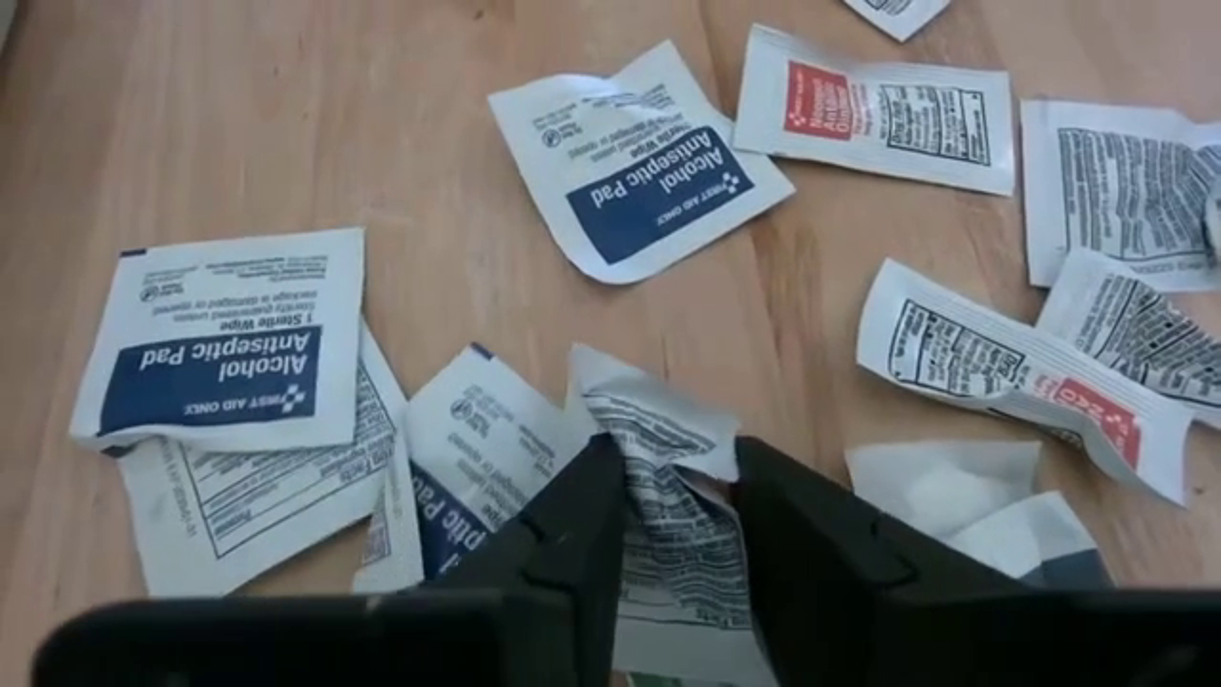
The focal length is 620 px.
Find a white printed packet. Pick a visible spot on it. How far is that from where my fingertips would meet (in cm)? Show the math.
Where the fingertips would meet: at (672, 456), depth ≈ 11.0 cm
White printed packet: at (222, 361), depth ≈ 11.7 cm
Forward = object depth - fingertip depth = 11.7 - 11.0 = 0.7 cm
Right of the fingertips ≈ -8.5 cm
Down from the fingertips ≈ -1.7 cm
Total distance = √(forward² + right² + down²) = √(0.7² + (-8.5)² + (-1.7)²) = 8.7 cm
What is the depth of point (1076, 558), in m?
0.10
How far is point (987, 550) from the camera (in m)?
0.10
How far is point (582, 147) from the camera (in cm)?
13.4
